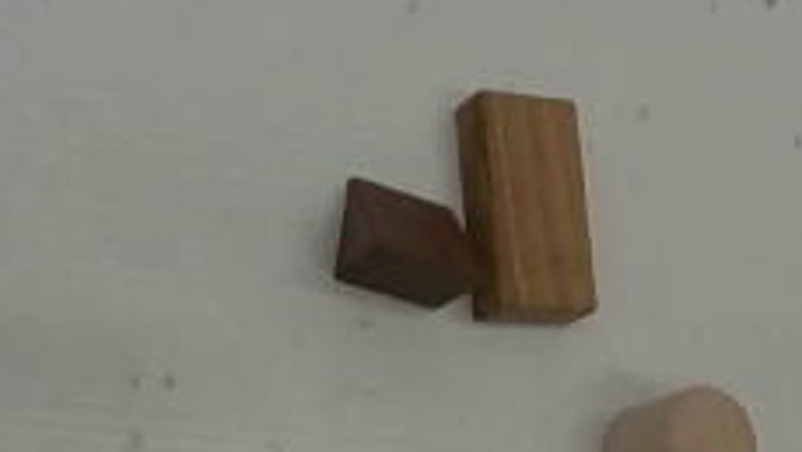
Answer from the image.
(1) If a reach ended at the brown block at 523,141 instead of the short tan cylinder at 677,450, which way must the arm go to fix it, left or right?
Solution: right
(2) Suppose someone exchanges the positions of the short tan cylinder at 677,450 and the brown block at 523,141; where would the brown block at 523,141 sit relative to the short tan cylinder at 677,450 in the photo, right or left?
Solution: right
